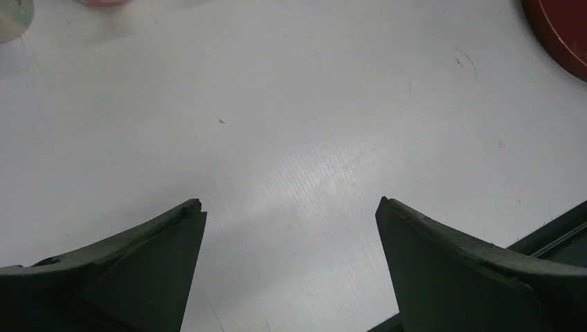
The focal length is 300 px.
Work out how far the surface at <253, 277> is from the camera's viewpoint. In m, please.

About 0.310m

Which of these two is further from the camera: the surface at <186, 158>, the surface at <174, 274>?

The surface at <186, 158>

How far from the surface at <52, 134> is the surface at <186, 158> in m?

About 0.131m

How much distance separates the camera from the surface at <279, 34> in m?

About 0.345m

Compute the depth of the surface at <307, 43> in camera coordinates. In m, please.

About 0.349m

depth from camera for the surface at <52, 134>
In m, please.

About 0.296m

